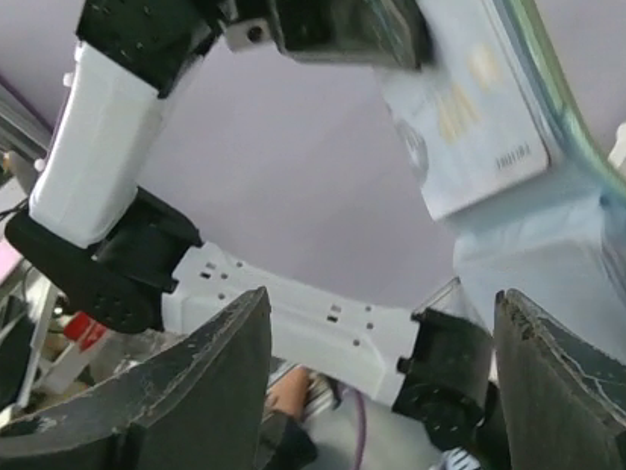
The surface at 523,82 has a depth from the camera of 147 mm.
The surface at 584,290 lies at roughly 163 mm from the camera.
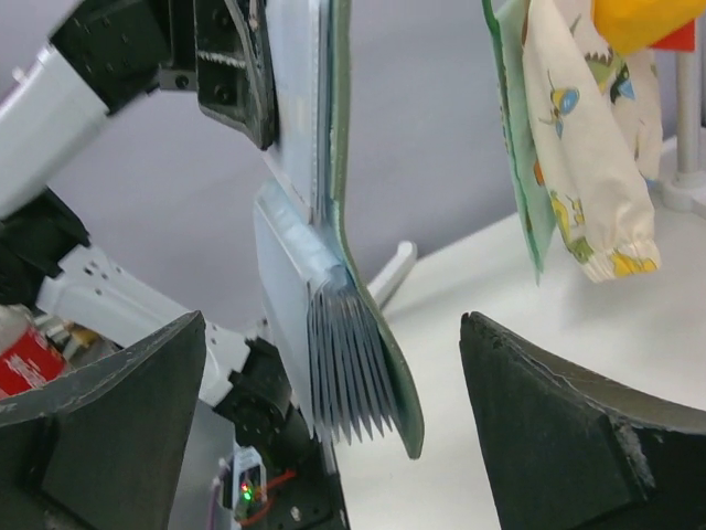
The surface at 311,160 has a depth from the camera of 132 mm.
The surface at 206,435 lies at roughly 645 mm from the camera.
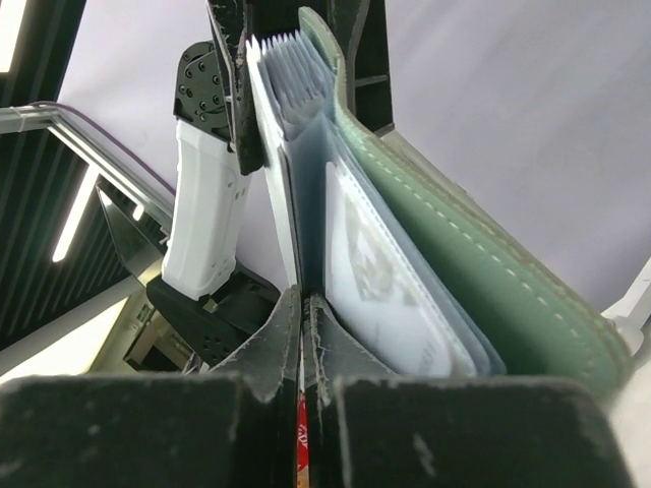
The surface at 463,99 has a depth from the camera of 604 mm.
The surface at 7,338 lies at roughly 3576 mm from the camera.
